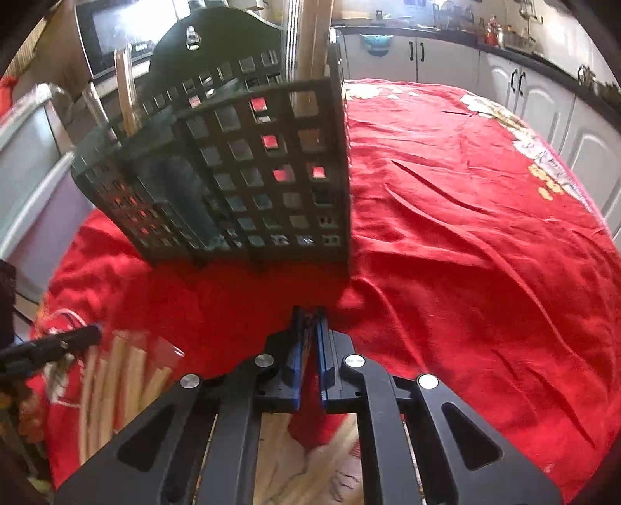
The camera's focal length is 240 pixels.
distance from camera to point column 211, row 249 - 14.6 cm
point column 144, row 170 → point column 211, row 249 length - 6.8 cm
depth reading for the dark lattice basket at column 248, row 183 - 9.5 cm
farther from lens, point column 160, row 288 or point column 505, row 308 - point column 160, row 288
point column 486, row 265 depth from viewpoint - 10.2 cm
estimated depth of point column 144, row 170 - 9.3 cm
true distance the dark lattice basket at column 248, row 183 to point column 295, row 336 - 6.7 cm
